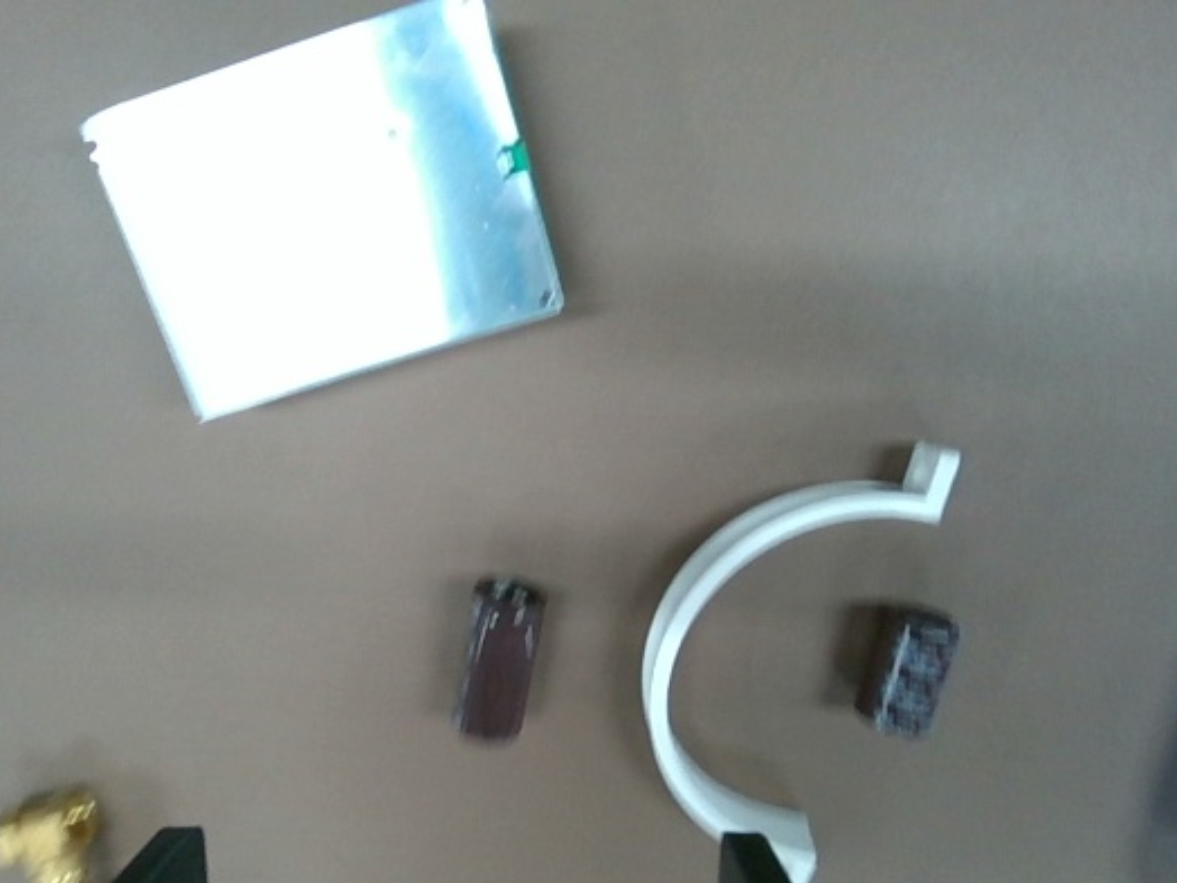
**Question:** which direction does the white curved clip need to be dragged to reach the dark brown electrolytic capacitor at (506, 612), right or left?
**Answer:** left

**Question:** Based on the image, is the dark brown electrolytic capacitor less than 60 millimeters across? Write 1 for yes and 0 for no.
**Answer:** 1

